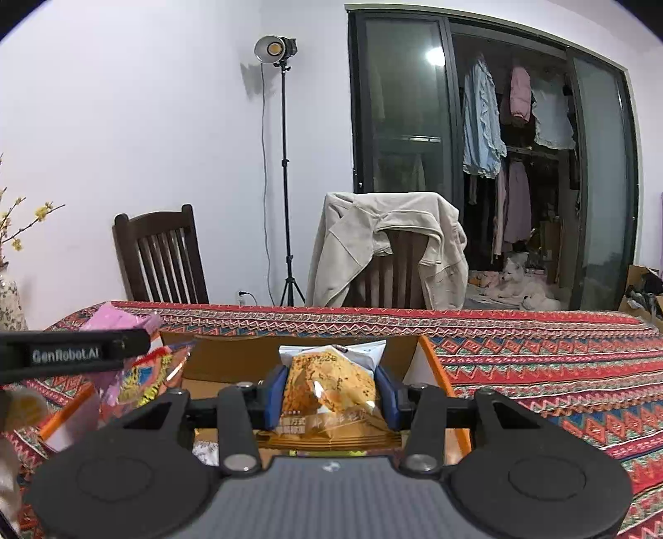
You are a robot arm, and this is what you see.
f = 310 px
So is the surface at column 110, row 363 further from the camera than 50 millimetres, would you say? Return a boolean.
true
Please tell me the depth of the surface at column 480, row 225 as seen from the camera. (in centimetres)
285.2 centimetres
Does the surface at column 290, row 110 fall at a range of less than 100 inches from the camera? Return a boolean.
true
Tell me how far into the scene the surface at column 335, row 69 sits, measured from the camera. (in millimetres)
1503 millimetres
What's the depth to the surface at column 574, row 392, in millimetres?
288 millimetres
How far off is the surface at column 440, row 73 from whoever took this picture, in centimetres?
150.7 centimetres
